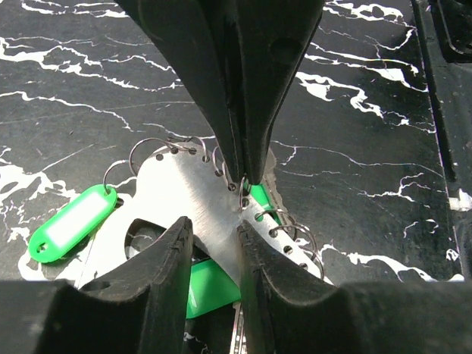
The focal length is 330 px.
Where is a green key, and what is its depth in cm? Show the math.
Location: (72, 224)
Endpoints: (32, 258), (113, 189)
Span in pixels = √((113 - 32)² + (258 - 189)²) = 106 px
Physical span ≈ 4.9 cm
Distance from the camera = focal length · physical span / span in pixels = 330 · 4.9 / 106 = 15.3 cm
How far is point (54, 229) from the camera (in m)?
0.15
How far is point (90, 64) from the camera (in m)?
0.22
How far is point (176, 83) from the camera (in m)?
0.22
